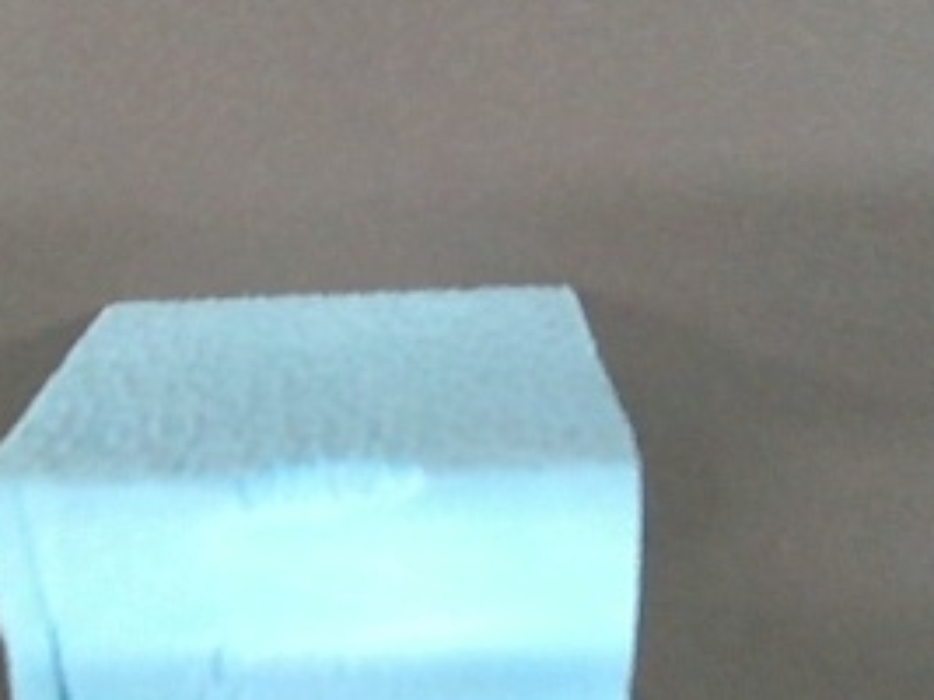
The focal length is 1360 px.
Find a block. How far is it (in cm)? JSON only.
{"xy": [306, 540], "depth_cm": 11.4}
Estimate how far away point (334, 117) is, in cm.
16.5
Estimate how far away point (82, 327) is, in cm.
17.3
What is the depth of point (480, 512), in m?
0.113
